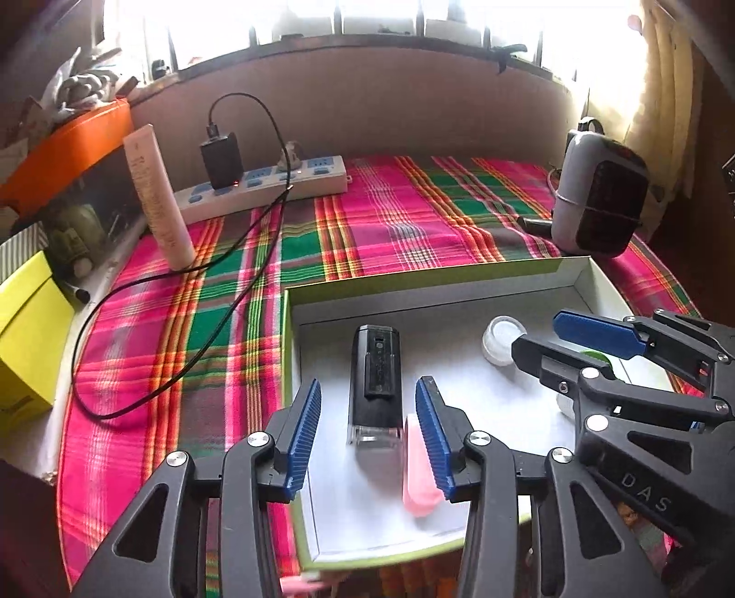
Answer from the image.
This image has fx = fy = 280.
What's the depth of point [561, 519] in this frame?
Roughly 41 mm.

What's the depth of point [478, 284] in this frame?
Roughly 185 mm.

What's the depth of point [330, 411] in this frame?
Roughly 149 mm.

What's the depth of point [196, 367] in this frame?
Roughly 168 mm.

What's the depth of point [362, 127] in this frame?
Roughly 401 mm.

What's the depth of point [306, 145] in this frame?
Roughly 405 mm.

